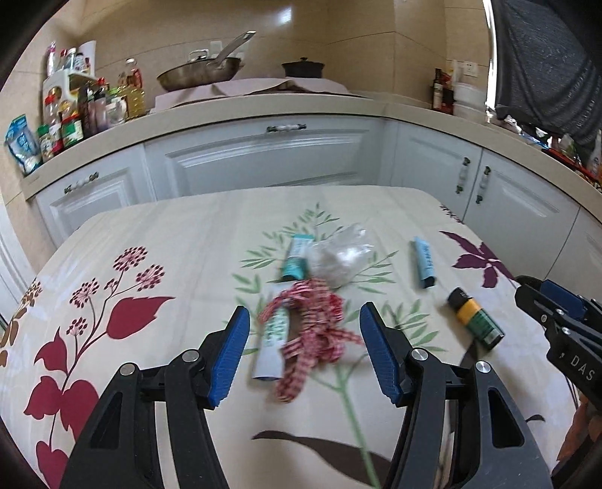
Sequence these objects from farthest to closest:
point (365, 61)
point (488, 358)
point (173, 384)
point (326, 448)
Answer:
point (365, 61) > point (488, 358) > point (326, 448) > point (173, 384)

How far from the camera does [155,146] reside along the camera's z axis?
0.45 meters

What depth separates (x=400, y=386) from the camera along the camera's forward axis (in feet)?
0.21

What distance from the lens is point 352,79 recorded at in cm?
89.9

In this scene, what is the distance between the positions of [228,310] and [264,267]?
0.209 ft

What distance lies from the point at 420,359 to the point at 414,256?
0.21 metres

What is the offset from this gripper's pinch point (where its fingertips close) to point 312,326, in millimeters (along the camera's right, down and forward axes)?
(6, 18, 30)

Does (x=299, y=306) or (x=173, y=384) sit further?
(x=299, y=306)

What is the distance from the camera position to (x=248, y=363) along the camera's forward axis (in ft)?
0.50

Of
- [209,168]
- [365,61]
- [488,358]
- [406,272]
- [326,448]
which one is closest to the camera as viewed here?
[326,448]

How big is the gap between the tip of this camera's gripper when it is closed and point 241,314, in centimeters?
3.9

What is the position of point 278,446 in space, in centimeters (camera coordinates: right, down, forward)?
(-1.6, 12.0, 10.5)

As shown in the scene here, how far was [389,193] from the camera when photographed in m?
0.40

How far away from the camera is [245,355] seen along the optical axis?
6.27 inches

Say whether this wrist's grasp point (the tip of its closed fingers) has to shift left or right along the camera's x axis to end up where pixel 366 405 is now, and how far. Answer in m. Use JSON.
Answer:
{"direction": "right", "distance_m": 0.042}

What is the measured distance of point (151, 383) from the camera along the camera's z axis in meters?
0.06

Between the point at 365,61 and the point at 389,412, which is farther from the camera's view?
the point at 365,61

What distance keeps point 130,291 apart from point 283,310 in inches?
7.07

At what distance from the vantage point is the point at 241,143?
56.7 centimetres

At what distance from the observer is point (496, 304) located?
0.19 metres

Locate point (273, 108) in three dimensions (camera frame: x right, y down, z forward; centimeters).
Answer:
(-8.4, -39.1, 53.5)

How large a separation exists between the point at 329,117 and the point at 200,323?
0.69 m

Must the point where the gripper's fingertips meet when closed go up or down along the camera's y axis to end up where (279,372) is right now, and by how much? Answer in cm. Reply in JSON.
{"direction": "down", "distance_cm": 4.5}

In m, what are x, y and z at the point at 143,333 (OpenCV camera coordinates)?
(-0.147, 0.074, 0.164)

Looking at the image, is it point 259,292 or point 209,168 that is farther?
point 209,168

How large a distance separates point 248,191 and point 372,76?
903 mm

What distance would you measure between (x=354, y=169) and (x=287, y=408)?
2.713 ft
